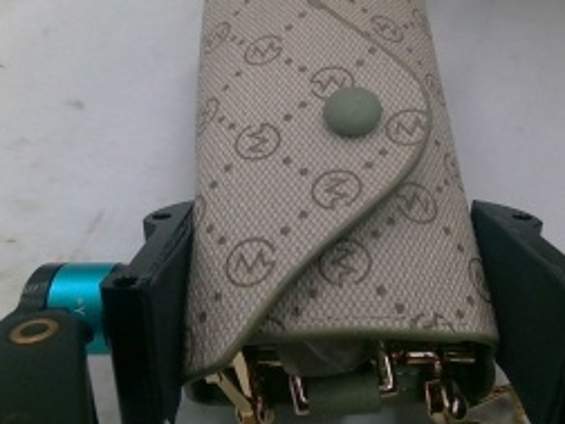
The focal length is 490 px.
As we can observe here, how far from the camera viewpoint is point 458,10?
6.74 inches

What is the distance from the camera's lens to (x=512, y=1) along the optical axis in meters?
0.175

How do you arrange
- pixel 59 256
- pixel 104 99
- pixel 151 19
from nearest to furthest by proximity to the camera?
pixel 59 256, pixel 104 99, pixel 151 19

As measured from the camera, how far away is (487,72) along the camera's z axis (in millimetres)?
155

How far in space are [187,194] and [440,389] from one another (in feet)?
0.260

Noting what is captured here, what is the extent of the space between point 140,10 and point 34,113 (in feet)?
0.174

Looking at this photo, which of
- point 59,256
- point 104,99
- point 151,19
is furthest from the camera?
point 151,19

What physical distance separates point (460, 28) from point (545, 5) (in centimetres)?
3.6

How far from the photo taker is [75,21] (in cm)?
16.6

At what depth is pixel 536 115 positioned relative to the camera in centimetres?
14.5

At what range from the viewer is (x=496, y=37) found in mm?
164

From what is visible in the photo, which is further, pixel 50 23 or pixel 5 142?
pixel 50 23

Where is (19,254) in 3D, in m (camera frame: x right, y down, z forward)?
(-0.064, 0.010, 0.119)

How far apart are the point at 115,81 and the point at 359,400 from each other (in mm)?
119

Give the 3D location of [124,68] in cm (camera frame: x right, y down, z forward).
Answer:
(-4.9, -4.4, 15.4)

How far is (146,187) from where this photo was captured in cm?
13.0

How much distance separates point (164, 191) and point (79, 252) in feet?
0.085

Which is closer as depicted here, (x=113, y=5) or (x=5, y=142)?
(x=5, y=142)

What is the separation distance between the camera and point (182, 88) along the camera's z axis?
0.150 m

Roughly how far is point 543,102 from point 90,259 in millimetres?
138

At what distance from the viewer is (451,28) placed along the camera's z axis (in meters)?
0.166

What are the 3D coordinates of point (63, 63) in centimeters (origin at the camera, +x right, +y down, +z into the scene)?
(-6.8, -4.6, 15.5)
